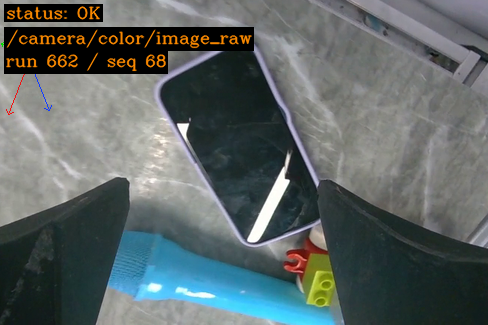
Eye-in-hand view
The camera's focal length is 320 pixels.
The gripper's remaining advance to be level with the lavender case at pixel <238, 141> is 7 centimeters.
